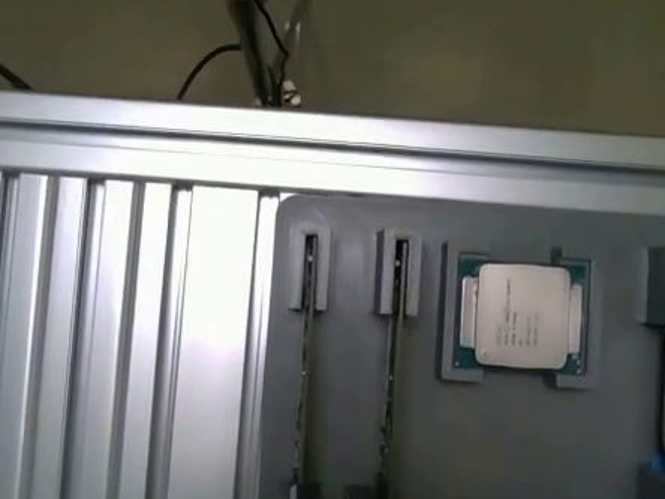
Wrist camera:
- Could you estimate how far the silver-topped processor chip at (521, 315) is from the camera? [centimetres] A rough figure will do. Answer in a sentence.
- From the lens, the silver-topped processor chip at (521, 315) is about 24 cm away.
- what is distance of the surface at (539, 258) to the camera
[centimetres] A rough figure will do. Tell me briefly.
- The depth of the surface at (539, 258) is 25 cm.
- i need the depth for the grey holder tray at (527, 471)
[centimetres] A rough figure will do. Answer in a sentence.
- Along the camera's viewing axis, the grey holder tray at (527, 471) is 25 cm out.
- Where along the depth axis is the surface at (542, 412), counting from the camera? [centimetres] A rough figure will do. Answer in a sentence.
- The camera is separated from the surface at (542, 412) by 25 cm.
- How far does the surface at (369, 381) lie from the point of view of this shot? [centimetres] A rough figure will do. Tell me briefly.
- The camera depth at the surface at (369, 381) is 25 cm.
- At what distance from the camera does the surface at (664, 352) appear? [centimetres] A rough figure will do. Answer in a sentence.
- The distance from the camera to the surface at (664, 352) is 25 cm.
